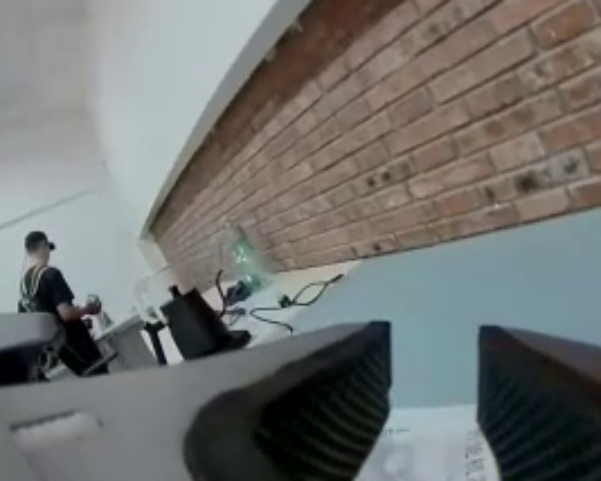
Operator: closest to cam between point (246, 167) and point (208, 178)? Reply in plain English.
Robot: Point (246, 167) is in front.
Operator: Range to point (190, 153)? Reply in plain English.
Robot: Roughly 5.3 feet from the viewpoint.
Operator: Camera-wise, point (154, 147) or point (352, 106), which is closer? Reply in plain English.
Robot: Point (352, 106) is closer to the camera.
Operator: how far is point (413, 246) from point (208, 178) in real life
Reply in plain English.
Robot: Close to 4.0 feet.
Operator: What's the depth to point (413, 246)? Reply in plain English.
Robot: It's about 2.8 feet away.
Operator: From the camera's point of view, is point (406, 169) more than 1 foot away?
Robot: Yep.
